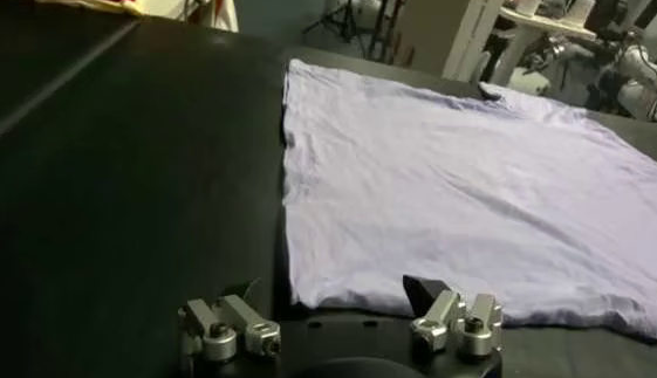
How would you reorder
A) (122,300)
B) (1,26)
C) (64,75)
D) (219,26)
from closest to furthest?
(122,300)
(64,75)
(1,26)
(219,26)

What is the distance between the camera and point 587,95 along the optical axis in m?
3.408

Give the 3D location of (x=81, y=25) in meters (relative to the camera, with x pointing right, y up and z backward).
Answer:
(-0.334, 0.221, -0.509)

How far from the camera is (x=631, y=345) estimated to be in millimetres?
284

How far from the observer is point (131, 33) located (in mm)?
522

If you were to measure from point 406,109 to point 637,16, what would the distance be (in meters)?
1.959

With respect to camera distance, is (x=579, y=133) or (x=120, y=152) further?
(x=579, y=133)

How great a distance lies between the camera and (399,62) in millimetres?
1824

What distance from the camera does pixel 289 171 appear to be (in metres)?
0.352

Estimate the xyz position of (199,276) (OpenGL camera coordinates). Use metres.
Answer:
(-0.084, -0.057, -0.246)

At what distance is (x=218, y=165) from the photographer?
34.4cm

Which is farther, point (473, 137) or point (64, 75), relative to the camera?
point (473, 137)

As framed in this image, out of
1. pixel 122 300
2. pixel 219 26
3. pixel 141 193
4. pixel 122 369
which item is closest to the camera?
pixel 122 369

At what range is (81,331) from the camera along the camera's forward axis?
200 millimetres

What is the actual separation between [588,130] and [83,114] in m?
0.692

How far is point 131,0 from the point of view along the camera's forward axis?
1.944 feet

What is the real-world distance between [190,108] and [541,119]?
0.518 metres

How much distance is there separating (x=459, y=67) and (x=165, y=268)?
1337 mm

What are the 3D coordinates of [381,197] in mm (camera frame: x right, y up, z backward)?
(48, -8, -356)

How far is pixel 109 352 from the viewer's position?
7.69 inches

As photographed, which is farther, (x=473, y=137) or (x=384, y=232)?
(x=473, y=137)

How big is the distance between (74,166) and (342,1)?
143.67 inches

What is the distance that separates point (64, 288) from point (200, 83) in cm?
30.2
